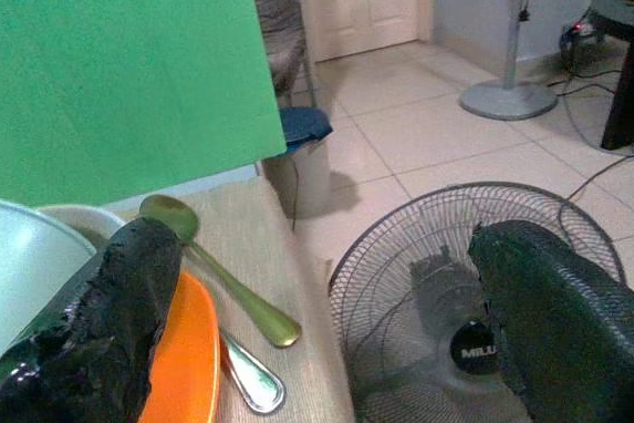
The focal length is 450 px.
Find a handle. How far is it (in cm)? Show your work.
Location: (262, 390)
Endpoints: (234, 382), (257, 360)
Size in pixels = sqrt((257 - 234)^2 + (382 - 360)^2) = 32 px
Real size ≈ 1.7 cm
Depth = focal length * real size / size in pixels = 450 * 1.7 / 32 = 23.9 cm
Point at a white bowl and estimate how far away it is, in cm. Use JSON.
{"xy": [9, 257], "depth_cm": 22.2}
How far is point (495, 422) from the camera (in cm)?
71.1
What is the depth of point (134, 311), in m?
0.074
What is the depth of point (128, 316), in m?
0.072
